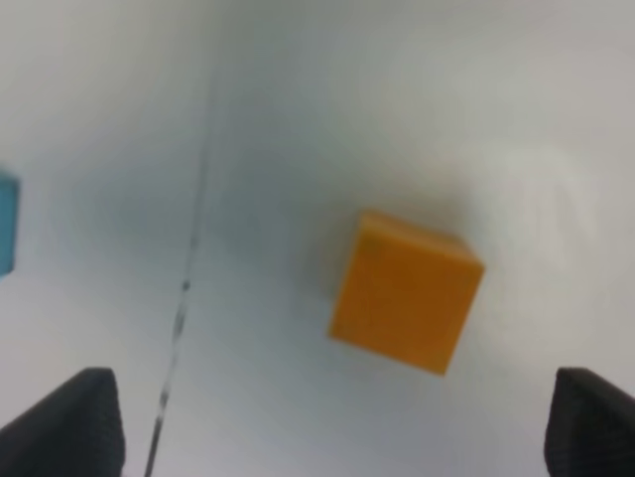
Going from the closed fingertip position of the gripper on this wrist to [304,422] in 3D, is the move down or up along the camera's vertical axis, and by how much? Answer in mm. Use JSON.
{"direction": "down", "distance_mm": 41}

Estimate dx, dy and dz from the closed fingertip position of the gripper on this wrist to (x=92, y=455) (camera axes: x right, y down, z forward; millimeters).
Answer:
(-47, 10, -9)

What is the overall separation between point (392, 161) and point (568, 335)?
9.0cm

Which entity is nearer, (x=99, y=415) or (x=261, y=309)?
(x=99, y=415)

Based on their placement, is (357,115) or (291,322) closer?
(357,115)

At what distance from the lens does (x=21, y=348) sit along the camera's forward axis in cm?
24.2

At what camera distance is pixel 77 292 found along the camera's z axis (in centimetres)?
23.3

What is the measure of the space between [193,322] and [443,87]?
0.412 feet

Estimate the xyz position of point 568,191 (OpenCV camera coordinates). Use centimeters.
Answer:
(8.4, -1.7, 20.8)

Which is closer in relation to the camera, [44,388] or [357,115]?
[357,115]

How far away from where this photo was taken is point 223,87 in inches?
8.19

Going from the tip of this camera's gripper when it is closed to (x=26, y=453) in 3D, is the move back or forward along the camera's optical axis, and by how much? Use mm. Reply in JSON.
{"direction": "back", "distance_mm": 29}

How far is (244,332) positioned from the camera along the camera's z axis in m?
0.232

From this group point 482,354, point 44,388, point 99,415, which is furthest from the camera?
point 44,388

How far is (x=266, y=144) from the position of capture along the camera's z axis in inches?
8.35

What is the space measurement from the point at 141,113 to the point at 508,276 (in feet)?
0.468

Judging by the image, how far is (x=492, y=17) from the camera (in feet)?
0.641

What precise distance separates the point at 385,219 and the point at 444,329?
0.046 m

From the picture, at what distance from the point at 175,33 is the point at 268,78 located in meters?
0.034

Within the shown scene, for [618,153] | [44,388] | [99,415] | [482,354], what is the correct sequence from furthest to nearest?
1. [44,388]
2. [482,354]
3. [618,153]
4. [99,415]

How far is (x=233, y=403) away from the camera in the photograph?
240 mm

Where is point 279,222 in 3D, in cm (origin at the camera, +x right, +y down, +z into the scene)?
(-1.6, -0.7, 21.9)

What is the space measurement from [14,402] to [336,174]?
0.163m

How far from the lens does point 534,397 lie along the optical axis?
0.748 feet

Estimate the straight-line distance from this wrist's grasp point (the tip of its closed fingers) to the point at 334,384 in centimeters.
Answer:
11.3

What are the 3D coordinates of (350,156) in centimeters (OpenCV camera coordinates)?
(1.0, -3.0, 21.1)

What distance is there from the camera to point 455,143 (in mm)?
207
